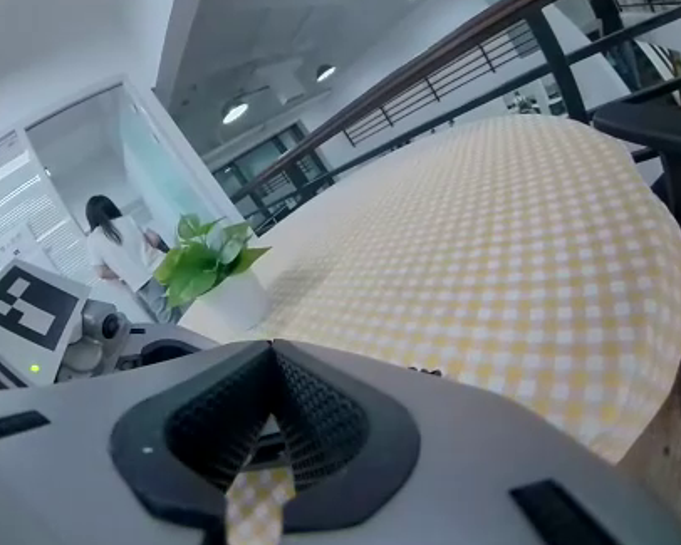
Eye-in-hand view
Prompt: What is the true 3D distance from point (170, 272) to point (185, 203)? Tell me briefly.
Response: Measured in 3D, the distance from point (170, 272) to point (185, 203) is 199 centimeters.

Prompt: Which is nearer to the camera, would you say: point (168, 4) or point (195, 10)? Tell me briefly.
Response: Of point (168, 4) and point (195, 10), the lower depth value goes to point (168, 4).

Prompt: Give the depth of point (488, 215) relative to the camera. Tell me briefly.
Response: Point (488, 215) is at a depth of 30 centimeters.

Prompt: depth from camera for point (84, 69)
Tell me briefly.
Response: In this image, the depth of point (84, 69) is roughly 88 centimeters.

Prompt: Quick one: point (185, 203) nearer the lens than point (170, 272)?
Response: no

Prompt: Along the viewing direction, how far away is point (54, 267)? Tell me briefly.
Response: The depth of point (54, 267) is 98 centimeters.

